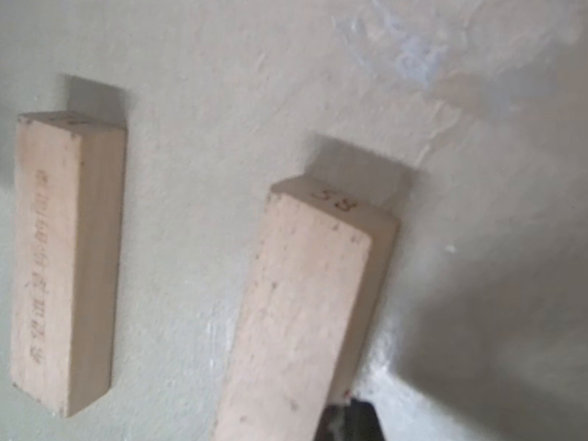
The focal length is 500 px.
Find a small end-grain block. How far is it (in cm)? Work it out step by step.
Location: (70, 154)
Edge pixels: (14, 261), (117, 266)
Size in the image = √((117 − 14)² + (266 − 261)²) = 103 px
Physical size ≈ 2.7 cm
Depth = focal length × physical size / size in the image = 500 × 2.7 / 103 = 13.1 cm
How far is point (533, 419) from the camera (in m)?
0.098
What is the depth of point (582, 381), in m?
0.093
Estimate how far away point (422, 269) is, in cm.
10.4
